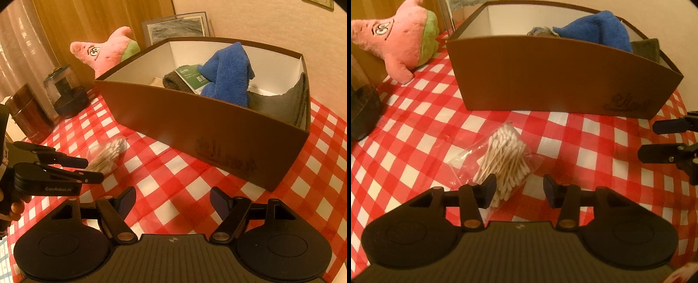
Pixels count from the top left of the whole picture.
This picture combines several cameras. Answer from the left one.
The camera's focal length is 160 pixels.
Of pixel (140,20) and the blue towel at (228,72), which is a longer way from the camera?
pixel (140,20)
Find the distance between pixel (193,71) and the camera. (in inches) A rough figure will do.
~11 in
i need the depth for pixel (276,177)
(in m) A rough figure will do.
~0.16 m
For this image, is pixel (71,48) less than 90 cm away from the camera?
yes
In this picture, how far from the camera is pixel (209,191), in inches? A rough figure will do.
~8 in
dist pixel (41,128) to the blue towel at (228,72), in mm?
~538 mm
